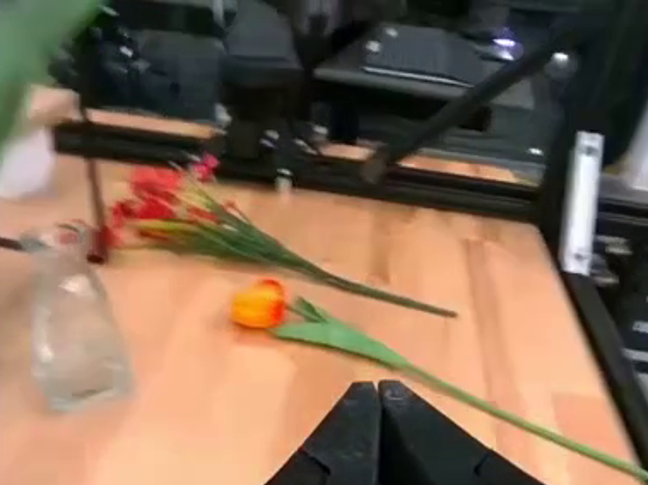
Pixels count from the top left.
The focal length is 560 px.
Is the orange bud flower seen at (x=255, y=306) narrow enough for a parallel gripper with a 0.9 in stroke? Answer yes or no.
no
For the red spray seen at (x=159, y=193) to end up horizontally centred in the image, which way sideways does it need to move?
right
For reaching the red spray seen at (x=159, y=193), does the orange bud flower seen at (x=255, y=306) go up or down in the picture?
up
